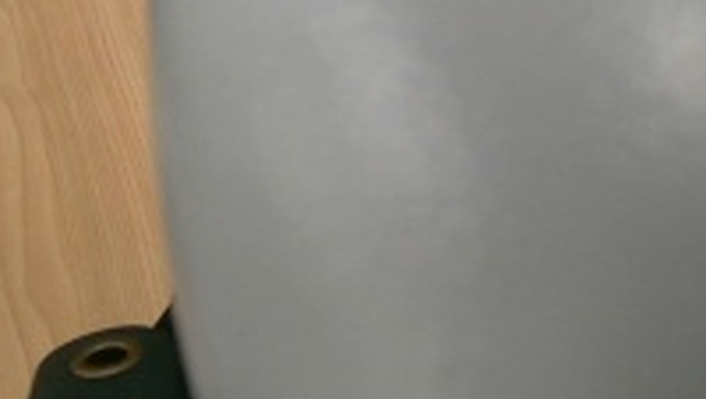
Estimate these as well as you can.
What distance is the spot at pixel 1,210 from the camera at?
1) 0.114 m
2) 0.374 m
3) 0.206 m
2)
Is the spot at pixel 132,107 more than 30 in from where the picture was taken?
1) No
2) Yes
1)
